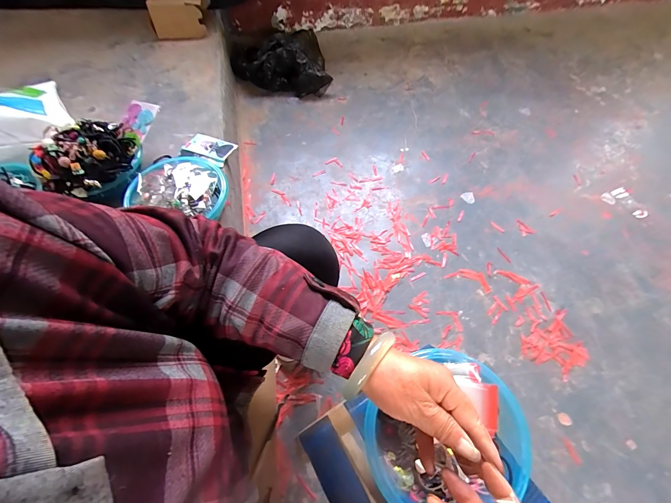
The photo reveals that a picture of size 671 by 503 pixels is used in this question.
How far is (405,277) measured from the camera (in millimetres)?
888

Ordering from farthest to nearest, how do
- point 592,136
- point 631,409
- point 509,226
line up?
point 592,136
point 509,226
point 631,409

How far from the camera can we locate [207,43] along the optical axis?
117.0cm

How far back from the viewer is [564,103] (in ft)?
4.230

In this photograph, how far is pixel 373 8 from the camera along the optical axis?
147.6 centimetres

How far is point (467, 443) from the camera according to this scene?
0.797ft

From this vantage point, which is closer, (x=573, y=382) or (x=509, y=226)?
(x=573, y=382)

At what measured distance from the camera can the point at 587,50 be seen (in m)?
1.472

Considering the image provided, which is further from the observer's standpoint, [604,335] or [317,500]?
[604,335]

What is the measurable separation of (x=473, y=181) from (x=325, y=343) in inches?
39.09

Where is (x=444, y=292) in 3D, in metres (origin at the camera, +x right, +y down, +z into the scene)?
(0.312, 0.117, 0.866)

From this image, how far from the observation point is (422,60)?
1.400 metres

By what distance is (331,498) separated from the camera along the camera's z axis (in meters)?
0.456

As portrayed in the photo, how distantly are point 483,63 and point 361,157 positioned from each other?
856mm

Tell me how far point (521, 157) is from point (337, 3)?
1.057m

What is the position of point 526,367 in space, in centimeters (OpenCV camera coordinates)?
(48.9, 29.6, 77.3)

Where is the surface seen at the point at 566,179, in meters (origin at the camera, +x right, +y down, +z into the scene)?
(0.820, -0.256, 1.076)

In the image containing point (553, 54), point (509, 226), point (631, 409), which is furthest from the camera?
point (553, 54)

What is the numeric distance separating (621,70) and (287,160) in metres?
1.627

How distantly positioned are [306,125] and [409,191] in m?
0.498

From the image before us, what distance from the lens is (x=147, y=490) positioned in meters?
0.183

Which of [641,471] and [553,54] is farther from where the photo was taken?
[553,54]

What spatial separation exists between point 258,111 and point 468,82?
924 millimetres
